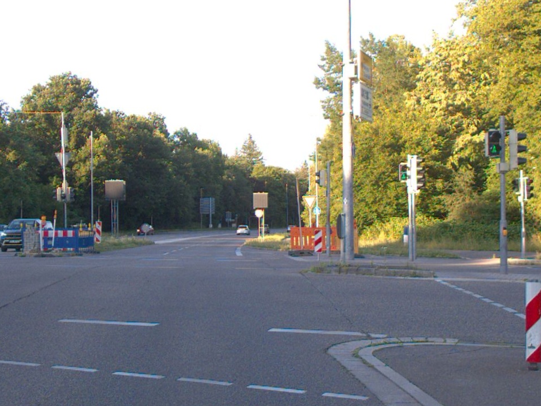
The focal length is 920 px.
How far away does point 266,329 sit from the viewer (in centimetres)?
1182

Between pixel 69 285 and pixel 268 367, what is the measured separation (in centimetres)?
1057

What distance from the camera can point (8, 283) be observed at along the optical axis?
1953cm

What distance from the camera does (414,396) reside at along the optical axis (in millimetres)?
7848

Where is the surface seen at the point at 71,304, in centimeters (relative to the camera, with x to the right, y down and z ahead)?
(-331, 160, 1514)

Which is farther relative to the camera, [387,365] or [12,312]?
[12,312]

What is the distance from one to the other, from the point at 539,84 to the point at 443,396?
45.8 metres

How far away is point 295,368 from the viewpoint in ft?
29.5

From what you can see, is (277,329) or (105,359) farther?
(277,329)

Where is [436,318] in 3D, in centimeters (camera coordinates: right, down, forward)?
(234, 155, 1320)

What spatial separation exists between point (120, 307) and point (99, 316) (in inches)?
47.2

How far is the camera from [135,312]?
13.8 m

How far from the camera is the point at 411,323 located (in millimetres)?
12498

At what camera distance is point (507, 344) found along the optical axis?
10.9 metres

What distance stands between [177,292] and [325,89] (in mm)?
64489

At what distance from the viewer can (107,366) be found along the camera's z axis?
9015mm

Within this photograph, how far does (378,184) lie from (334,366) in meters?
51.8

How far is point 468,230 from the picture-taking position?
48.7 meters

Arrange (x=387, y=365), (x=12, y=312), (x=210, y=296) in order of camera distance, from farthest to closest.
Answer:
(x=210, y=296) > (x=12, y=312) > (x=387, y=365)

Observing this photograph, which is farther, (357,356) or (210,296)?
(210,296)

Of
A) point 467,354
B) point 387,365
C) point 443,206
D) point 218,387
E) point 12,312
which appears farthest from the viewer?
point 443,206

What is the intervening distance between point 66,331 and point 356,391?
16.9 ft

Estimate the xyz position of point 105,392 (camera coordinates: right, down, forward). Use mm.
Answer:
(-1403, 1536, 7738)
